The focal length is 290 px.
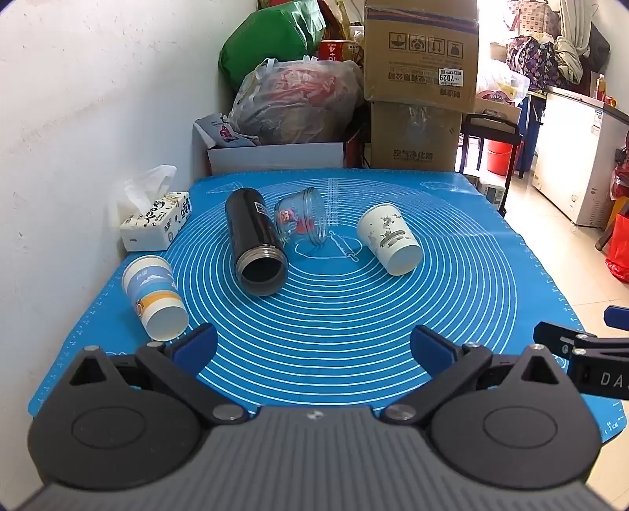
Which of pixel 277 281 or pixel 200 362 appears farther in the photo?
pixel 277 281

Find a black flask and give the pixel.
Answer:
(258,240)

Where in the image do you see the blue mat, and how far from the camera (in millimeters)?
(334, 315), 315 millimeters

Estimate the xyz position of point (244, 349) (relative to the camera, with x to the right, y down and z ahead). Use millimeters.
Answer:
(-72, 93, 281)

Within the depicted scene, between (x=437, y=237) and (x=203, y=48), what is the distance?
2.527ft

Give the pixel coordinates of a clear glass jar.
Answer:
(305, 216)

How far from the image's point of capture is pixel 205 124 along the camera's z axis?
64.9 cm

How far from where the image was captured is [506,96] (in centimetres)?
61.6

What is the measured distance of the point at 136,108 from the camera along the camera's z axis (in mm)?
422

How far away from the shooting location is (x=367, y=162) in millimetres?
780

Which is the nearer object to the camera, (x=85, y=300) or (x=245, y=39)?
(x=85, y=300)

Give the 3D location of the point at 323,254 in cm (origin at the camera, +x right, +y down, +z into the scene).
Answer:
(1.1, -0.3, 40.7)

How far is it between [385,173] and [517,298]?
17.32 inches

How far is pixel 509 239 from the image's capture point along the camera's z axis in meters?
0.417

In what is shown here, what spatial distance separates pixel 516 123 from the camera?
2.069 feet

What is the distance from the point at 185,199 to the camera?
0.499 m

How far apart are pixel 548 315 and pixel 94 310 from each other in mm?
606

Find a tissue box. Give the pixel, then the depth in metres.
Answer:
[157,224], 0.407 metres

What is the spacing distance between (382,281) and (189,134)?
0.593 m

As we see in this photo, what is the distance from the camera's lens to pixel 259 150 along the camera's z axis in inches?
26.84

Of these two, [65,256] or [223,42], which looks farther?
[223,42]
